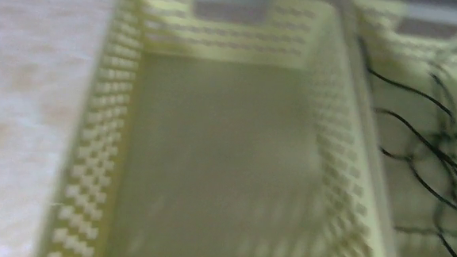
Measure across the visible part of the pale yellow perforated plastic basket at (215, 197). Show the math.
Real span ~ 20.7 cm
Opposite edges: (72, 145), (368, 158)
Apparent span = sqrt((368 - 72)**2 + (158 - 145)**2) = 296 px
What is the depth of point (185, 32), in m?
0.334
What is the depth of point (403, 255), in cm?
27.6
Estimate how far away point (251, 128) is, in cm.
32.4
